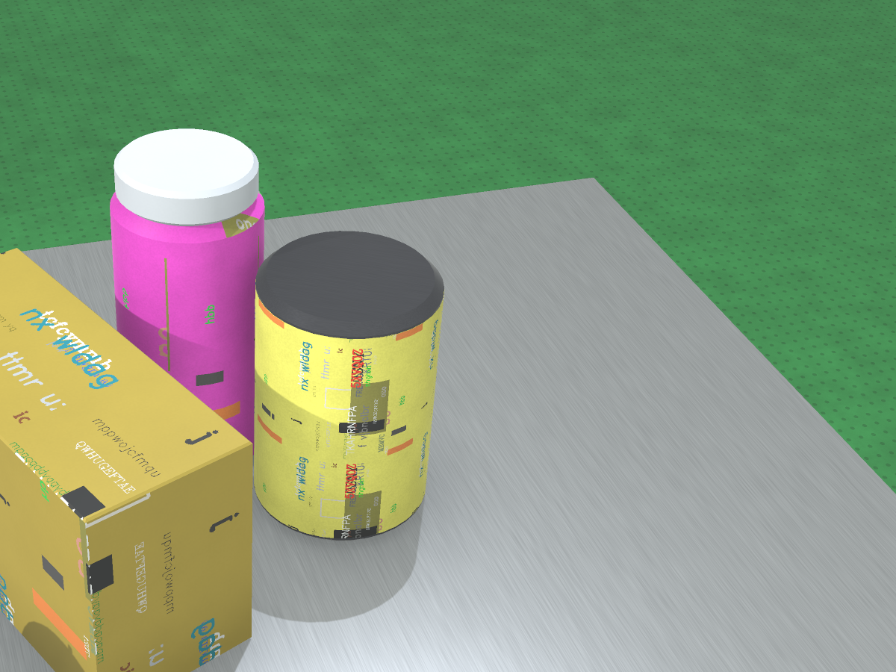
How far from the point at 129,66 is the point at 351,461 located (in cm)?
246.8

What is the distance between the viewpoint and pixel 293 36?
308.7 cm

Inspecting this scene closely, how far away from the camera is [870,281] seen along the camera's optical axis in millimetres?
2453

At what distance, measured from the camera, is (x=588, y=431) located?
0.683 metres

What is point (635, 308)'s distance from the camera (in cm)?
77.2

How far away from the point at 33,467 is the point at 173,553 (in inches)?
2.21

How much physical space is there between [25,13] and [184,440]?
9.131ft

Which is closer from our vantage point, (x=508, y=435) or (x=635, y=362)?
(x=508, y=435)

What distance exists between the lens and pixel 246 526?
1.721 feet

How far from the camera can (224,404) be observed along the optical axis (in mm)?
607

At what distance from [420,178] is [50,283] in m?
2.063

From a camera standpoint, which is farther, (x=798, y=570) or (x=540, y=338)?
(x=540, y=338)

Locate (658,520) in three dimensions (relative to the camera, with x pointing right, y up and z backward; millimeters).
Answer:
(91, -80, -635)

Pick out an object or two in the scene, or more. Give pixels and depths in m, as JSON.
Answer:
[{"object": "can", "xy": [344, 382], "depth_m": 0.557}]

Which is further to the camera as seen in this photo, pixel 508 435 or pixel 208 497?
pixel 508 435

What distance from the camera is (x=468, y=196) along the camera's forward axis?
858 mm

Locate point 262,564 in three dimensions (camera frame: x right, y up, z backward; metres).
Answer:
(-0.075, -0.093, -0.593)

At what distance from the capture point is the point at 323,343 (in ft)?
1.796
